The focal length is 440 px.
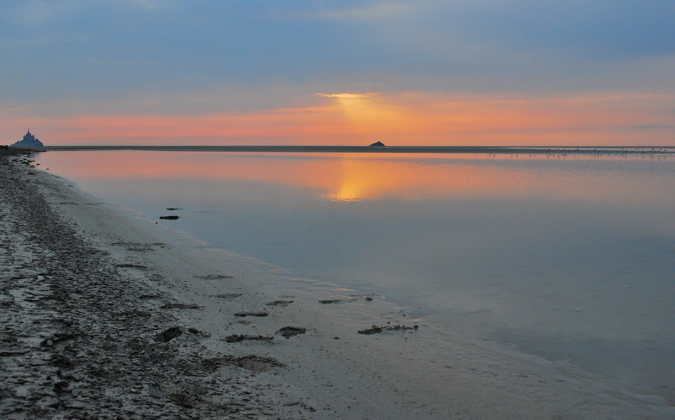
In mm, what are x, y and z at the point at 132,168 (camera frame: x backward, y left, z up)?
(-44938, 20735, 4155)

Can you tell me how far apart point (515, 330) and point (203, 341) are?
163 inches

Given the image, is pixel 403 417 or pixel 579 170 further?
pixel 579 170

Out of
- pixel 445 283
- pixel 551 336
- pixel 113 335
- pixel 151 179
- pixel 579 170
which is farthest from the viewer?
pixel 579 170

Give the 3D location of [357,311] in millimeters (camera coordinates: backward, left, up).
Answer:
(-6668, -295, -1528)

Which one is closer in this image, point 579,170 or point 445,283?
point 445,283

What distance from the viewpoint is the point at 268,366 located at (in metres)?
4.63

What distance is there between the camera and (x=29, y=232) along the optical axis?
10102 mm

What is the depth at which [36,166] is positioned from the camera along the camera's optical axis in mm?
42094

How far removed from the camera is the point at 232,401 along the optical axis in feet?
12.6

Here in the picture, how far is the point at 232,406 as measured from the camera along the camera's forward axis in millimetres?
3748

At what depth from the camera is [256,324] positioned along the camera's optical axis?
590cm

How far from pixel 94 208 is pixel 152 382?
48.4 feet

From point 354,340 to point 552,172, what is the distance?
4115cm

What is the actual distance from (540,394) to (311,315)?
3127mm

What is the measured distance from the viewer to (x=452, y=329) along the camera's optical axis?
610 cm

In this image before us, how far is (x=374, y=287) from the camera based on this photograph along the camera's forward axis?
797cm

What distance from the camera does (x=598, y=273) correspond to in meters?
8.91

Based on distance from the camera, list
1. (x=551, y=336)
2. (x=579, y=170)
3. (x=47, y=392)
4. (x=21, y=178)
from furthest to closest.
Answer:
(x=579, y=170) → (x=21, y=178) → (x=551, y=336) → (x=47, y=392)

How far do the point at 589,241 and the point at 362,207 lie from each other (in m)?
8.66

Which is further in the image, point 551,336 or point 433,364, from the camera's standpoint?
point 551,336

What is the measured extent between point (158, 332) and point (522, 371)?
13.7 ft

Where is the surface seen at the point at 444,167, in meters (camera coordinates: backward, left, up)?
(-50.56, -12.21, 4.90)
